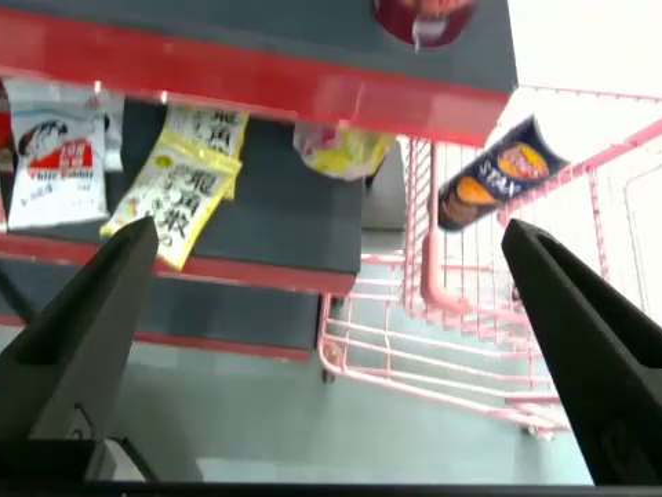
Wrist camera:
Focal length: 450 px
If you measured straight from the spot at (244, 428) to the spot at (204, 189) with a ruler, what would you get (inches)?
Roughly 25.0 inches.
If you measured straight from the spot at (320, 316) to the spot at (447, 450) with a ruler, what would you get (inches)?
Roughly 18.4 inches.
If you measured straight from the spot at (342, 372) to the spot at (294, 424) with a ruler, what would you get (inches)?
Roughly 7.2 inches.
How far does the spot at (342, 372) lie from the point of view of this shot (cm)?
Maybe 102.6 centimetres.
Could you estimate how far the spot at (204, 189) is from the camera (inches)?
25.8 inches or so.
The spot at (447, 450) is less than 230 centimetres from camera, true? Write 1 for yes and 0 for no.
1
